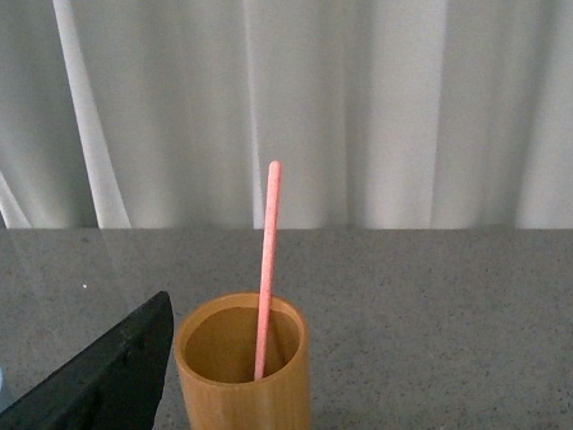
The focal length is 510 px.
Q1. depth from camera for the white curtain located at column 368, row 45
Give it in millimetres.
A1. 526 mm

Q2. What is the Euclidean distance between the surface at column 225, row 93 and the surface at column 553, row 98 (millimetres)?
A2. 367 mm

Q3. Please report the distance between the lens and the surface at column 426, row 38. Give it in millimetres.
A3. 492 mm

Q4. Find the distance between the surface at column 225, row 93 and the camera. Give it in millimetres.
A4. 588 mm

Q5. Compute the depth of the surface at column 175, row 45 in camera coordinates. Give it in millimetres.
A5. 553 mm

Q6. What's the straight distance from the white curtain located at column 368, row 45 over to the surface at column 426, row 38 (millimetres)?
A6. 64 mm

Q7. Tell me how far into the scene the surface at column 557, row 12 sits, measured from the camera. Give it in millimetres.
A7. 483 mm

